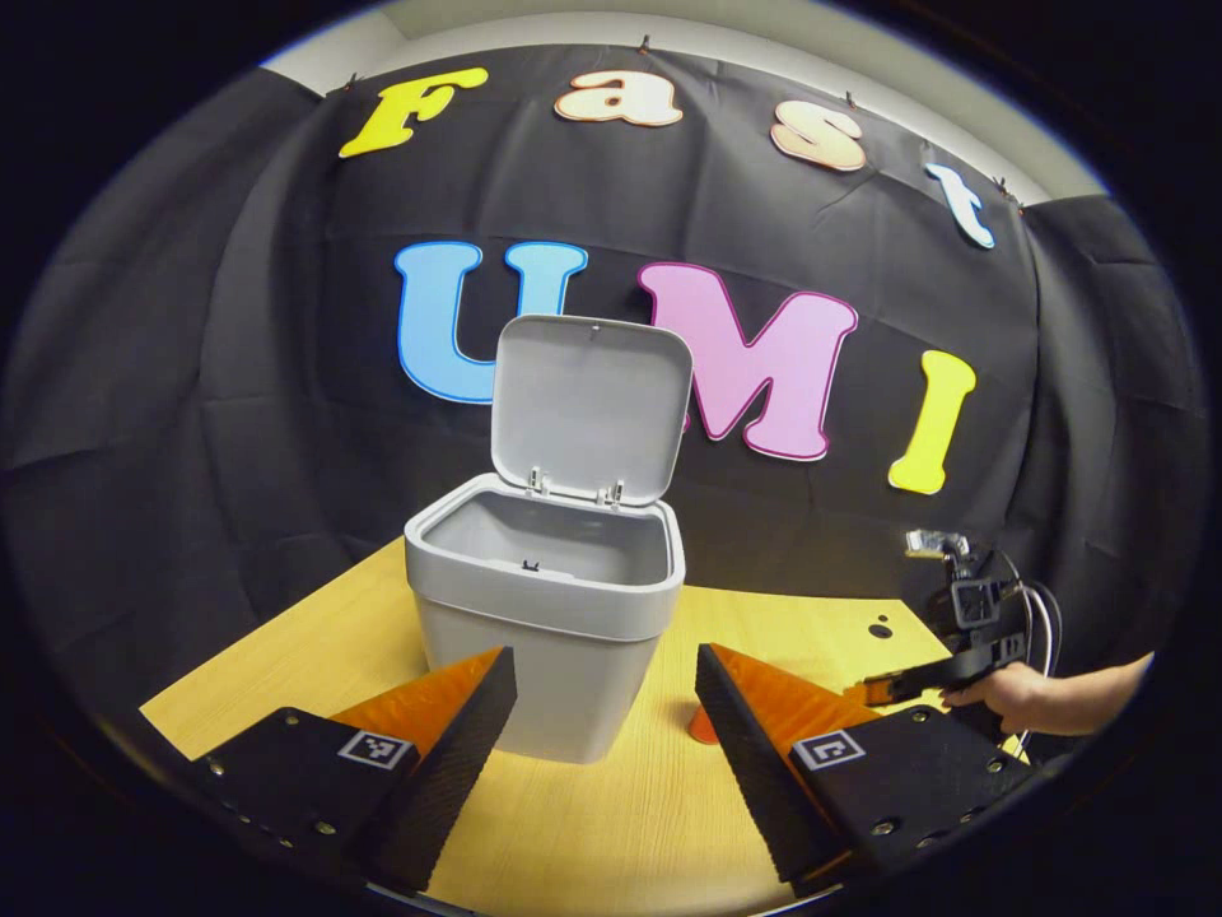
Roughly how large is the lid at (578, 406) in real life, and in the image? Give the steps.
Real size: about 20.0 cm
Edges: (492, 394), (684, 421)
Size in pixels = sqrt((684 - 492)^2 + (421 - 394)^2) = 194 px
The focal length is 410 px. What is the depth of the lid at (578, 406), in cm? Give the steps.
Depth = focal length * real size / size in pixels = 410 * 20.0 / 194 = 42.3 cm
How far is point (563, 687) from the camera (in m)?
0.278
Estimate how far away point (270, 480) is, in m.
0.681
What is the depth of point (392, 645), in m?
0.470
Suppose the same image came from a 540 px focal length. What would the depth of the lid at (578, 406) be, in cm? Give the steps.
Depth = focal length * real size / size in pixels = 540 * 20.0 / 194 = 55.7 cm
